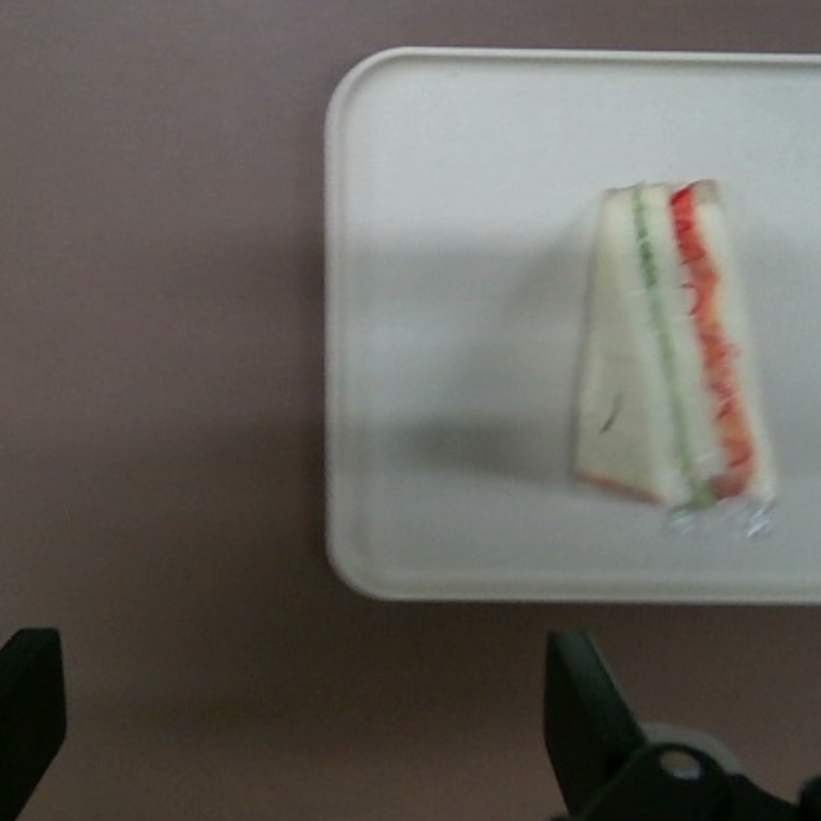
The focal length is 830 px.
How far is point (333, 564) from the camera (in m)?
0.43
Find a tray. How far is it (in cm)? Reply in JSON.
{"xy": [410, 327], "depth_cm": 38.8}
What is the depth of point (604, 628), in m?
0.44
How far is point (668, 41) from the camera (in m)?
0.35
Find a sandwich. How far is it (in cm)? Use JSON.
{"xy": [670, 352], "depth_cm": 32.0}
